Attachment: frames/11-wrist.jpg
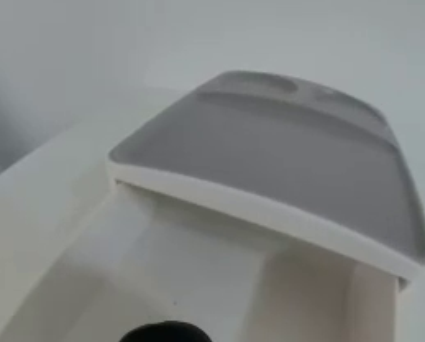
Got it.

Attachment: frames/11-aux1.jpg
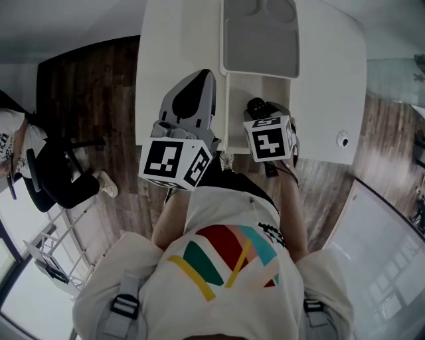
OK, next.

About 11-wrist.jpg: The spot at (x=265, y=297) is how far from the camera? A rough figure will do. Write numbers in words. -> seventeen centimetres
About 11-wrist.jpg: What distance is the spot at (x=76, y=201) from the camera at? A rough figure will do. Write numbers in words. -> twenty-seven centimetres
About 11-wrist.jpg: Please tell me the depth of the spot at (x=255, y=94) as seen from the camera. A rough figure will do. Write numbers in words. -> twenty-six centimetres
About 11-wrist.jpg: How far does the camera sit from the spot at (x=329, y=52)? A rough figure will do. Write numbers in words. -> forty centimetres
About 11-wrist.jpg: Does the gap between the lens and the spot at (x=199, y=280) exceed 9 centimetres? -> yes
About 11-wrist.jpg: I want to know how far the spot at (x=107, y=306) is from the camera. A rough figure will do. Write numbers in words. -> fifteen centimetres
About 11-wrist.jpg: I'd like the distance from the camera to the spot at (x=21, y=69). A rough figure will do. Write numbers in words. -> sixty-nine centimetres
